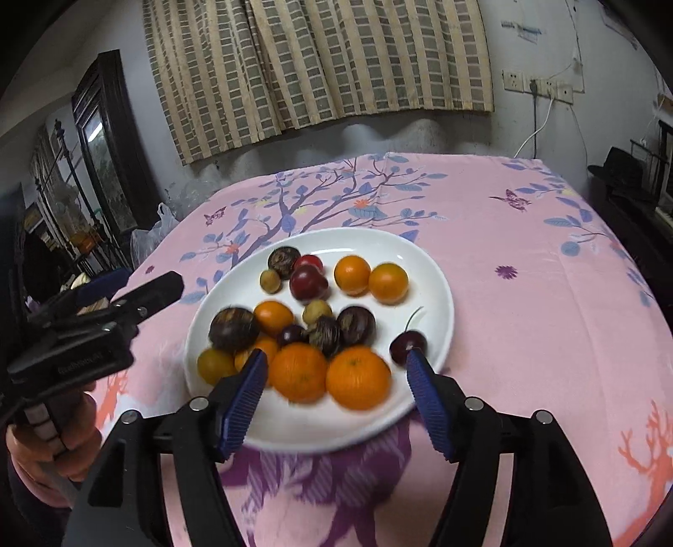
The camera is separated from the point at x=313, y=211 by 42.7 cm.
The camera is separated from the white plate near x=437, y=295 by 21.2 cm.
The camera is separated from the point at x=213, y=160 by 111.1 cm.
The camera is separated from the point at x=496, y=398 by 15.5 cm.
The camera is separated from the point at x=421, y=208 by 37.2 cm.
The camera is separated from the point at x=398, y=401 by 15.6 cm.
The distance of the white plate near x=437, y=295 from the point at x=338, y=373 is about 10.9 cm.
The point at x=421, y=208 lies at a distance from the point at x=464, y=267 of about 14.8 cm.
